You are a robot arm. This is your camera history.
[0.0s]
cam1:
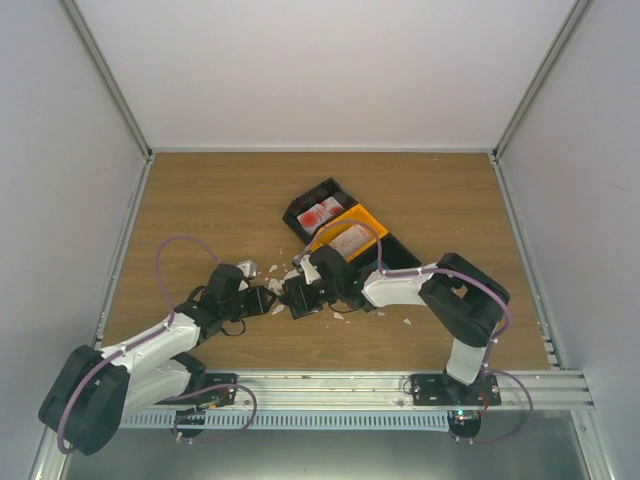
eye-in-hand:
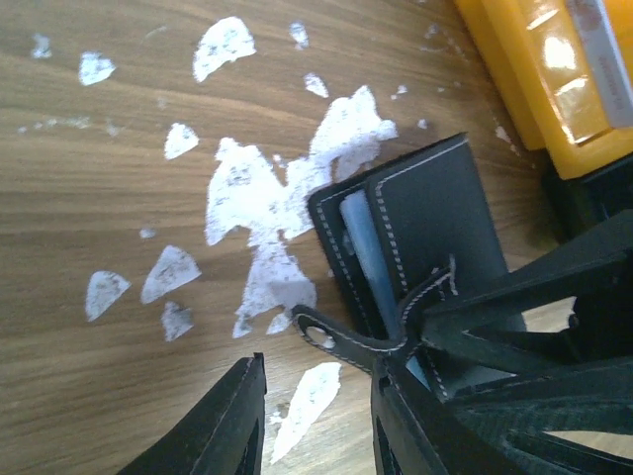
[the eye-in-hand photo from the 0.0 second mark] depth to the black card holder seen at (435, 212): 5.6 inches
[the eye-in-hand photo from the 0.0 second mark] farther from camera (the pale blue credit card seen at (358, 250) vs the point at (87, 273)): the pale blue credit card seen at (358, 250)
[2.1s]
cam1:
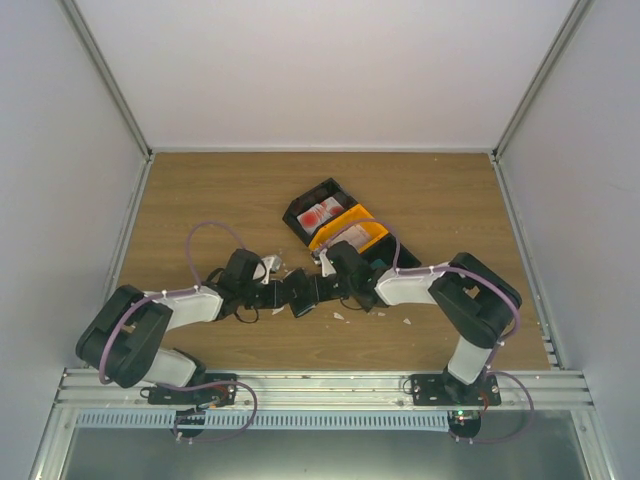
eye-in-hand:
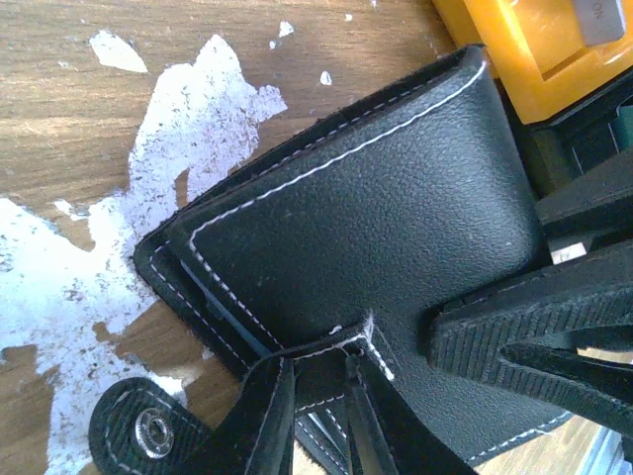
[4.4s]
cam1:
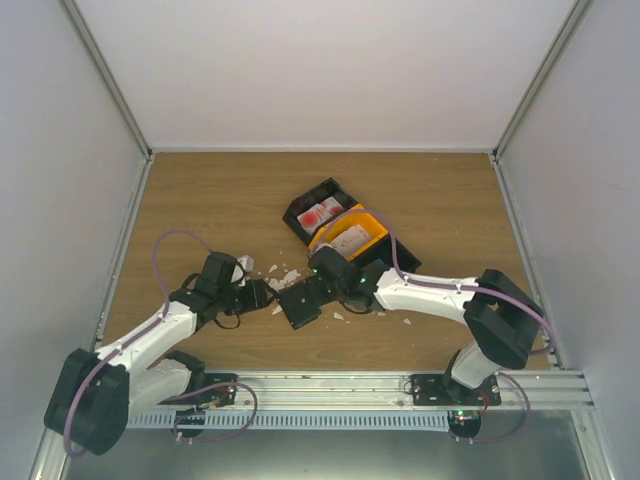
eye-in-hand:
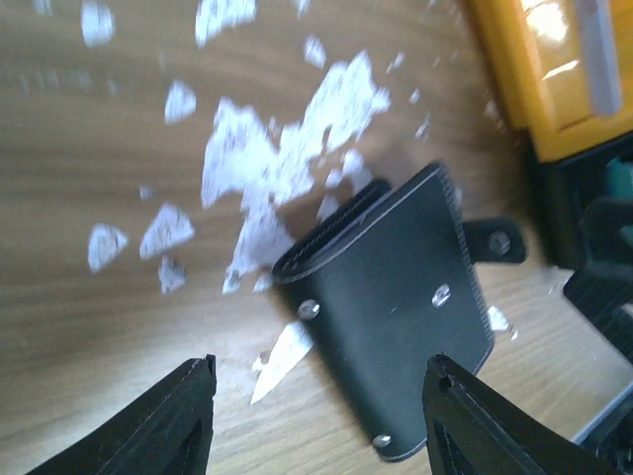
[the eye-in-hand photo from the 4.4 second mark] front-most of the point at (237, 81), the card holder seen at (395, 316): the point at (237, 81)
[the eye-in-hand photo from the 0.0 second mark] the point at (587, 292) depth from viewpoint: 4.6 inches
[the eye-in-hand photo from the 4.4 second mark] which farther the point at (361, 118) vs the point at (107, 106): the point at (361, 118)
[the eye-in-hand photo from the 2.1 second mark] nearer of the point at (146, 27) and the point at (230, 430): the point at (230, 430)
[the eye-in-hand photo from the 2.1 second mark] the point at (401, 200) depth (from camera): 2.9 inches
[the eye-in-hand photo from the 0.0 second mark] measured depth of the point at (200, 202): 4.5 inches
